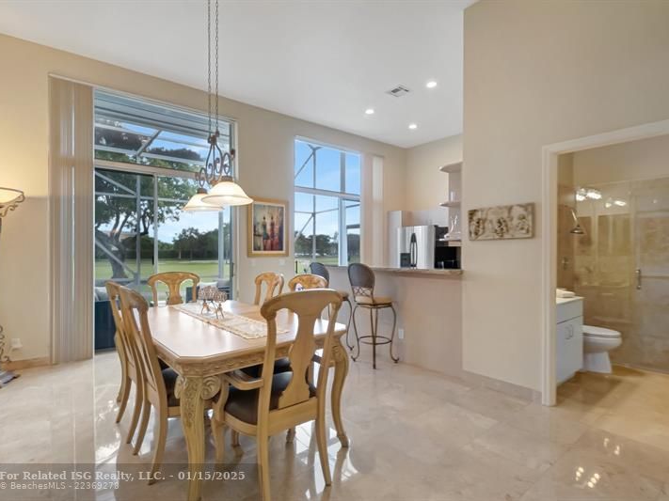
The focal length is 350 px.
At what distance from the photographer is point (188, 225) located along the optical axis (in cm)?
492

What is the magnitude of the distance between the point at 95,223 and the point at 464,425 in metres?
4.50

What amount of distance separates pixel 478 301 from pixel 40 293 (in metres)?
4.55

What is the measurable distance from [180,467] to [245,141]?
4306 millimetres

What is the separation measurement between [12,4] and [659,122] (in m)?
5.28

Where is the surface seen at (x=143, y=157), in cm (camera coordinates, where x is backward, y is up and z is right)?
(-446, 122, -251)

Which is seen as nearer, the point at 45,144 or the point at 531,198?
the point at 531,198

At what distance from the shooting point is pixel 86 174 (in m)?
3.91

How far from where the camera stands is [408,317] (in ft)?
12.9

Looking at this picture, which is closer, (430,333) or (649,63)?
(649,63)

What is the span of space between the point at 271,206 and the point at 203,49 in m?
2.29

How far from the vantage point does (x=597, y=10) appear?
8.76 feet

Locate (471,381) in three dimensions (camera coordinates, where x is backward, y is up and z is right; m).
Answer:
(-3.38, -1.26, 1.31)

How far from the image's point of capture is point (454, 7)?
10.9 ft

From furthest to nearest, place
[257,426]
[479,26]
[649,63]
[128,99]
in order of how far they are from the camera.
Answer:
[128,99], [479,26], [649,63], [257,426]

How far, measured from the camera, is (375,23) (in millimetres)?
3464

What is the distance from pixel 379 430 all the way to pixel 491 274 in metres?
1.74

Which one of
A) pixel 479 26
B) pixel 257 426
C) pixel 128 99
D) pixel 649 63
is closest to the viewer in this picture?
pixel 257 426

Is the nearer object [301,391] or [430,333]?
[301,391]

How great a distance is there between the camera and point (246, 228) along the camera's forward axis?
16.9ft

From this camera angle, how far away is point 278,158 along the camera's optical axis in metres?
5.51

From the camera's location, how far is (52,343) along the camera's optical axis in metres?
3.71

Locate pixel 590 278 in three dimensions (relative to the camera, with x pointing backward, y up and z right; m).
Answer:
(-4.35, -0.35, 3.12)
